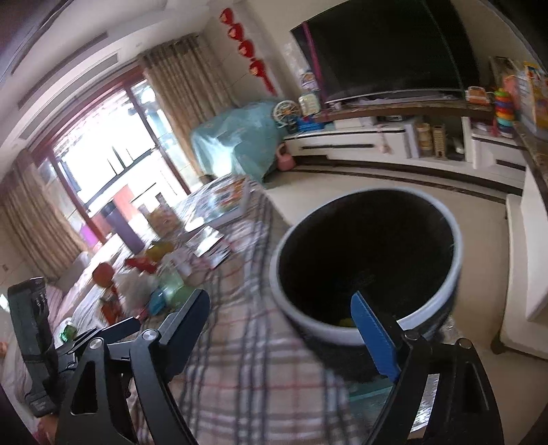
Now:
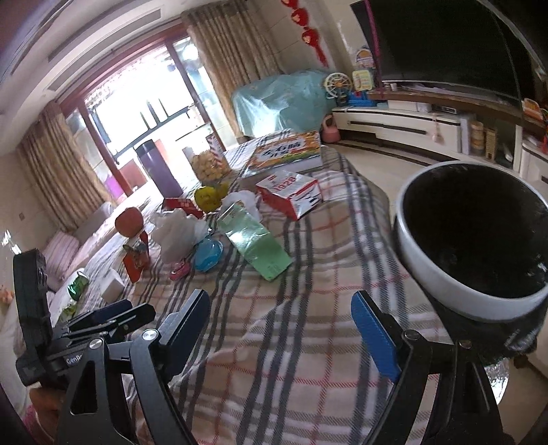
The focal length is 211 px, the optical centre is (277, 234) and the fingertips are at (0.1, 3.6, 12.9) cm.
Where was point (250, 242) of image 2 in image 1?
[173, 293]
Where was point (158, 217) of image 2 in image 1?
[120, 276]
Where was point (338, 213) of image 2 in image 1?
[237, 263]
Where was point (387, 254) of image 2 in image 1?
[260, 294]
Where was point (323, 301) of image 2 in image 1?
[222, 331]
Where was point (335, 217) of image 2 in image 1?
[235, 266]
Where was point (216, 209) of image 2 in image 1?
[159, 266]
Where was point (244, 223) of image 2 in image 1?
[171, 279]
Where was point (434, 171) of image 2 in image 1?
[326, 206]
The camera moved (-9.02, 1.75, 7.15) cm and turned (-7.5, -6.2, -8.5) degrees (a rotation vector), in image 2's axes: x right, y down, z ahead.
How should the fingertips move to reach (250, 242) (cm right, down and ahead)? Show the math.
In image 1: (173, 293)
Lens distortion: too large to triangulate
Estimated depth: about 18.6 cm
Right of the camera = (x - centre x) * depth / focal length = (250 - 277) * 18.6 / 211 = -2.4 cm
Down from the camera = (y - centre y) * depth / focal length = (242 - 234) * 18.6 / 211 = 0.7 cm
Offset = (right, down, depth) - fingertips = (-2.4, 0.7, 18.6) - (0.1, 3.6, 12.9) = (-2.5, -2.9, 5.7) cm
Is that point where the fingertips would close? no
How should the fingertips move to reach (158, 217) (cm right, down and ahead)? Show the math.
In image 1: (120, 276)
Lens distortion: too large to triangulate
Estimated depth: about 25.1 cm
Right of the camera: about -16.1 cm
Down from the camera: about -2.3 cm
Offset = (right, down, depth) - fingertips = (-16.1, -2.3, 25.1) - (0.1, 3.6, 12.9) = (-16.2, -5.9, 12.2) cm
Is that point where the fingertips would close? no
